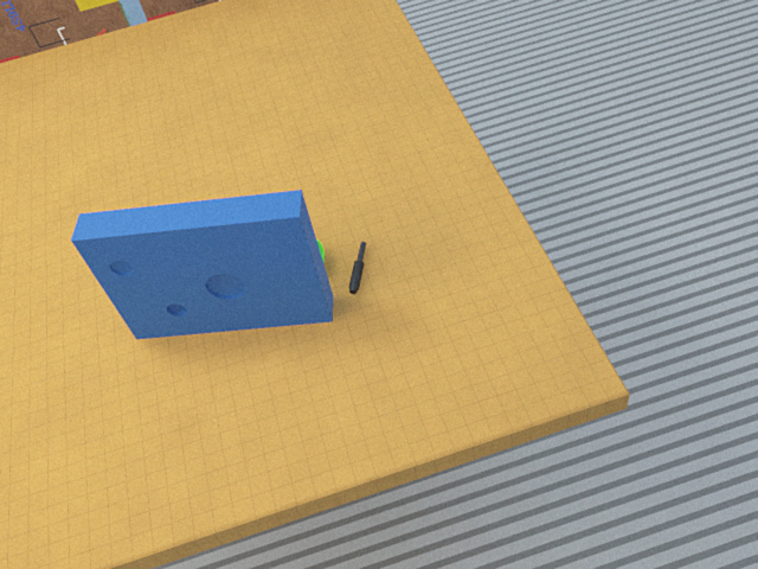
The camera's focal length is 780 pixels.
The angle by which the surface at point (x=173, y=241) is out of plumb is 0 deg.
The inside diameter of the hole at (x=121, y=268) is 21 mm.
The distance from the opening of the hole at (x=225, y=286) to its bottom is 5 mm.
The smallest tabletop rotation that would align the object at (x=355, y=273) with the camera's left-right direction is 81 deg.
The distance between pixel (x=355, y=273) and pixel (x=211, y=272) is 159 mm.
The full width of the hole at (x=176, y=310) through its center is 20 mm.
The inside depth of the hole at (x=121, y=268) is 3 mm.
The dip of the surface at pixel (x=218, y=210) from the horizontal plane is 0 deg.
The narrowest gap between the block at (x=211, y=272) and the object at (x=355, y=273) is 18 mm.
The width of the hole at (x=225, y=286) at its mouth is 39 mm.
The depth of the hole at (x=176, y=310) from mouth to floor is 6 mm.
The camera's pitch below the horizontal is 50 deg.
